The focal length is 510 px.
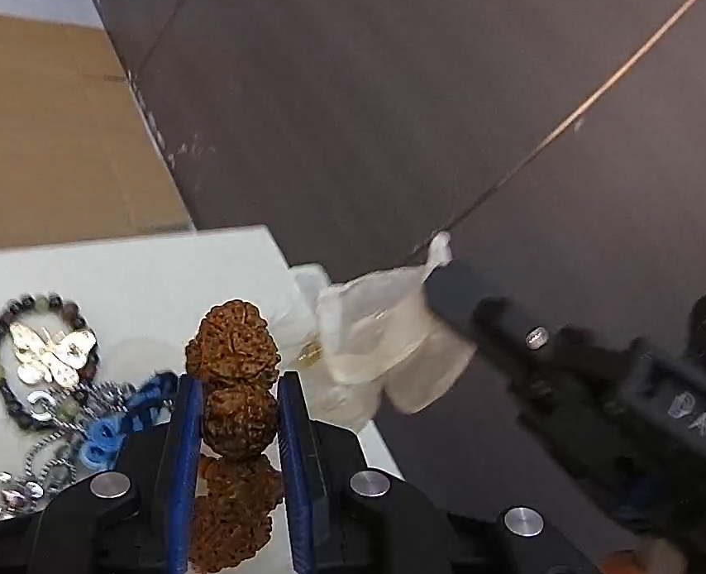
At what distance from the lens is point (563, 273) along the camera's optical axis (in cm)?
60.4

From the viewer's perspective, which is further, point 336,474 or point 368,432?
point 368,432

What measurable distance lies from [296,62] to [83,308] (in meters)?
0.681

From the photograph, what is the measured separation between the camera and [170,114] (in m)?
1.003

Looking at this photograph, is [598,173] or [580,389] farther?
[598,173]

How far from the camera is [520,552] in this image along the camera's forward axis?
0.065m

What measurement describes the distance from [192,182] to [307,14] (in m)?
0.417

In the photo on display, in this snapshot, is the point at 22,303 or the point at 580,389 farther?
the point at 22,303

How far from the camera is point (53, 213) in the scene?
75.7 cm

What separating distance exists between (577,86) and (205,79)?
0.705 metres

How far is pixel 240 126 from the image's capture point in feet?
2.914

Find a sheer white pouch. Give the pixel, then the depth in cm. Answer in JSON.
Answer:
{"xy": [379, 342], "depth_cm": 17.0}

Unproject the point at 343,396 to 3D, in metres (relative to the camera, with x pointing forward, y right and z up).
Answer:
(0.176, -0.003, -0.038)

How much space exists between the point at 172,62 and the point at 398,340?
1040 mm

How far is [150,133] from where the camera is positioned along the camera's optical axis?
1.039 meters

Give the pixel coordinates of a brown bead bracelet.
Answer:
[232,383]

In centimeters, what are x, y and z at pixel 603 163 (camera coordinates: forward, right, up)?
(55.7, 31.4, 14.1)

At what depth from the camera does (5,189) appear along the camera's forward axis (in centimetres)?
70.7

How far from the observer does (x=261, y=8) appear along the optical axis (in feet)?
2.704

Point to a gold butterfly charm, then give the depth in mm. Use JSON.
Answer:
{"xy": [53, 351], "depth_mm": 213}
